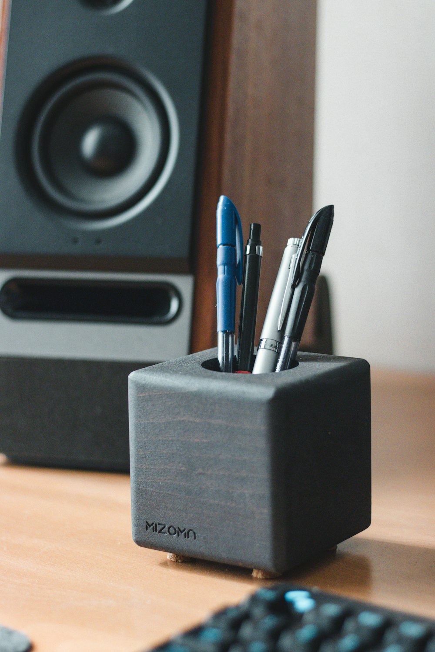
* **the white pen at <273, 315> camera depth:** 52.3cm
* **distance camera to the wooden pen holder at <249, 458>:** 46.0cm
* **camera-to-blue pen at <227, 277> distance:** 52.5cm
